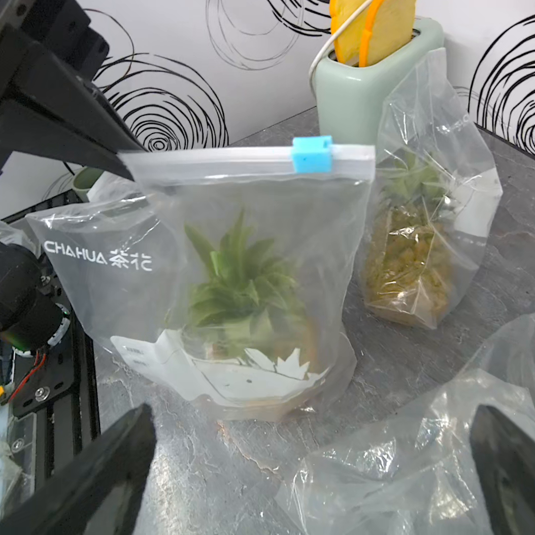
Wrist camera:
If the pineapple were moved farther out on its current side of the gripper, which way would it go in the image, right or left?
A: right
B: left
B
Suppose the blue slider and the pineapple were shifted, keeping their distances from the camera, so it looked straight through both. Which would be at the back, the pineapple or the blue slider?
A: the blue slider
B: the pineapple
B
